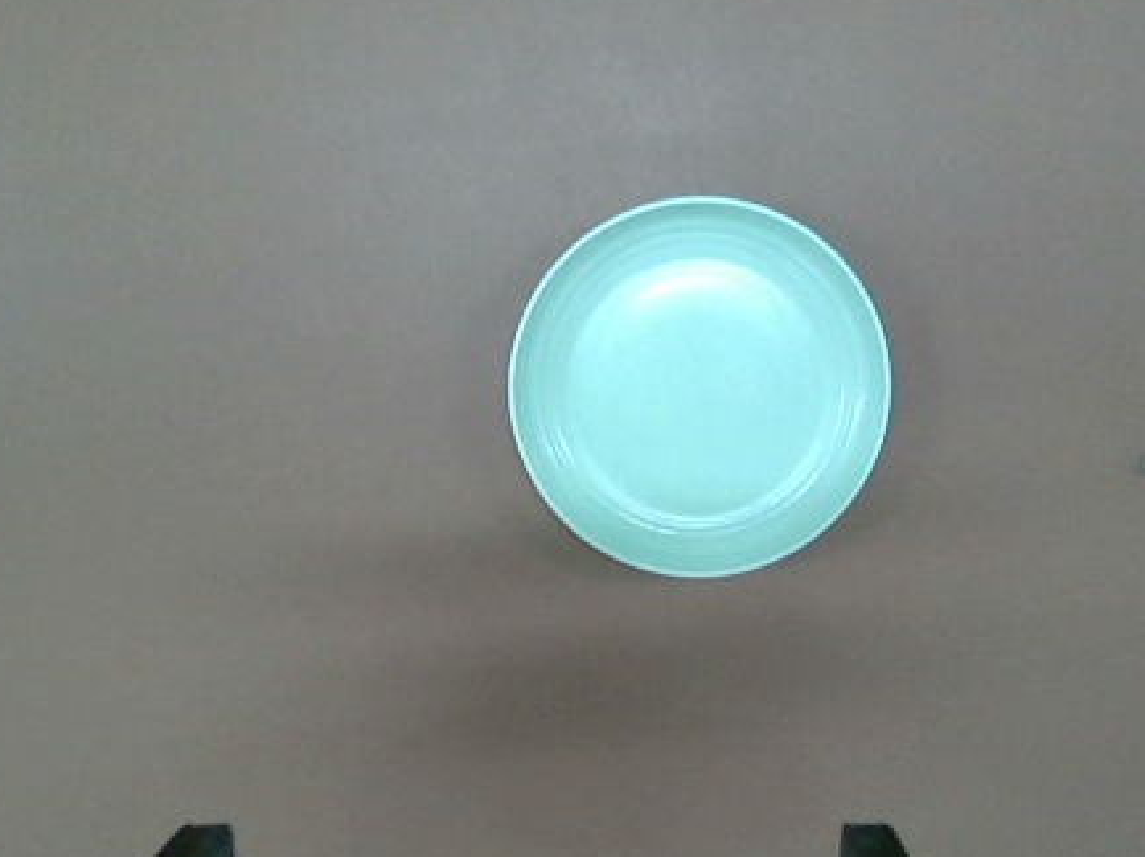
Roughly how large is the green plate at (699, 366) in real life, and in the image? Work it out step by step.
Physical size ≈ 19.6 cm
Edges: (699, 197), (699, 575)
Apparent size = 575 - 197 = 378 px
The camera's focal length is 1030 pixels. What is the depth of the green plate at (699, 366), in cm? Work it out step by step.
Depth = focal length * physical size / apparent size = 1030 * 19.6 / 378 = 53.4 cm
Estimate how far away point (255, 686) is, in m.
0.582
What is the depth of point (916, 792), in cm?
58.8
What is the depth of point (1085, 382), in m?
0.553
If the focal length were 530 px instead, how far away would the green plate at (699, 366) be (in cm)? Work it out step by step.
Depth = focal length * physical size / apparent size = 530 * 19.6 / 378 = 27.5 cm
